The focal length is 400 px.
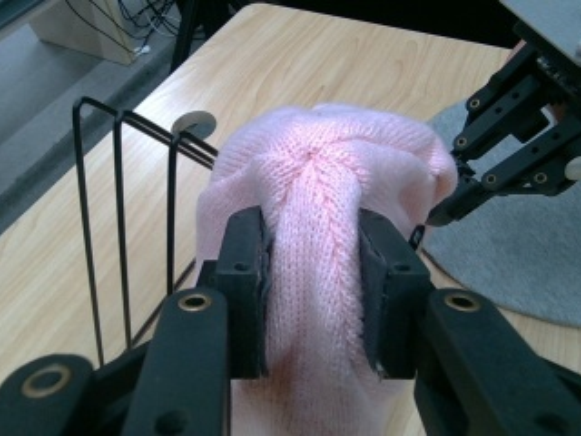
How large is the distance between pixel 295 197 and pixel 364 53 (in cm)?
42.5

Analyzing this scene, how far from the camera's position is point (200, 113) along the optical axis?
1.422ft

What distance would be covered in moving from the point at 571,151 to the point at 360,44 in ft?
1.12

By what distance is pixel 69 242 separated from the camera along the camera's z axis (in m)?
0.34

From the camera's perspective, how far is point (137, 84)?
56.16 inches

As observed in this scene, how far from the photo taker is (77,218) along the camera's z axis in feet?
1.17

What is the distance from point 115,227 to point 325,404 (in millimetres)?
310

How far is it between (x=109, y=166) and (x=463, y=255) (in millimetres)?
337

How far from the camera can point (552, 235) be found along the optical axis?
0.31 metres

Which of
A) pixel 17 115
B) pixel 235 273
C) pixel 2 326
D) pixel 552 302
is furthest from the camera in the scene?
pixel 17 115

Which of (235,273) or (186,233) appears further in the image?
(186,233)

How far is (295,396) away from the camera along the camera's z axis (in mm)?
90

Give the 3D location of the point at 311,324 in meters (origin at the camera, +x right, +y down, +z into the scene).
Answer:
(0.004, 0.023, 0.087)

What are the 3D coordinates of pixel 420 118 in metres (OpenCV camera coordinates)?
(0.128, -0.098, 0.400)

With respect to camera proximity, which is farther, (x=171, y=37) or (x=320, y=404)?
(x=171, y=37)

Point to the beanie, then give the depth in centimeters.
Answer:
[316,182], 9.8 centimeters

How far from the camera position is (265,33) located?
0.51m

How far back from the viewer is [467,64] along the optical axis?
442mm
